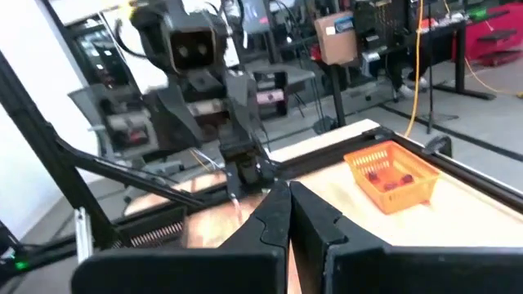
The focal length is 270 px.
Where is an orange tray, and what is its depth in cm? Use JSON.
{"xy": [386, 160], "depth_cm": 57.2}
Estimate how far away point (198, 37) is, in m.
0.253
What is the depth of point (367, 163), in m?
0.568
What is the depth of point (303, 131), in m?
3.070
